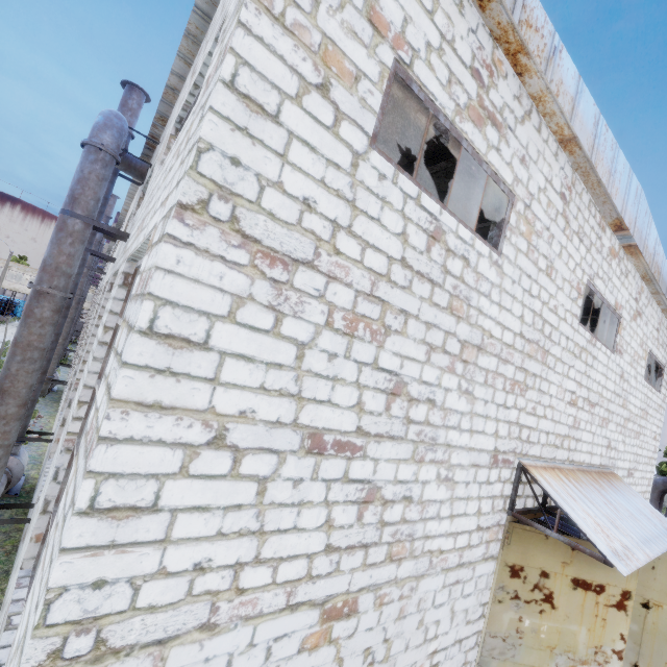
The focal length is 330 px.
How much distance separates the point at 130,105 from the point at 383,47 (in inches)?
426

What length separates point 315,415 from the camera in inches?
131

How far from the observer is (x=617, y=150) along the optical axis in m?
6.89

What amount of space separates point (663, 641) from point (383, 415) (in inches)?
451

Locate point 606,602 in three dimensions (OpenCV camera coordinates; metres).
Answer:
(5.05, 4.99, 6.18)

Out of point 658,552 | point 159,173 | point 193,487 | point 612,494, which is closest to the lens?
point 193,487

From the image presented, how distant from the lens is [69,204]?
6.87m

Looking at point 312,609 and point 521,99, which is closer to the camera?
point 312,609

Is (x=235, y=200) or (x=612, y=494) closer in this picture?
(x=235, y=200)

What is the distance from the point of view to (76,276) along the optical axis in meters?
10.2

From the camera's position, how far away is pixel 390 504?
411cm

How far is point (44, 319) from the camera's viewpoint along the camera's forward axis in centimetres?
675

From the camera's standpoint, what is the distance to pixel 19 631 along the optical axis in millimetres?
2795

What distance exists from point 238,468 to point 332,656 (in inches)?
107

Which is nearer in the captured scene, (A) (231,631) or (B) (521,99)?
(A) (231,631)

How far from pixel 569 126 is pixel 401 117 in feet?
9.17

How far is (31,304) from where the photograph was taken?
6660mm

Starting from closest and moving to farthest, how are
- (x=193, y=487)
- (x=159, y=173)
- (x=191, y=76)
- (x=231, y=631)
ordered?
(x=193, y=487)
(x=231, y=631)
(x=159, y=173)
(x=191, y=76)

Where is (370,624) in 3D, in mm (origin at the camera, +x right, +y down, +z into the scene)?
(453, 3565, 4082)

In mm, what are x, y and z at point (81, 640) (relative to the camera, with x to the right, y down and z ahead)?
(-1756, 2141, 2326)

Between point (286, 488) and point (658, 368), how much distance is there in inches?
639

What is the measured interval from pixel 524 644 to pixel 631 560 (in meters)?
2.48

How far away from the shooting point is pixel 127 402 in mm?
2369
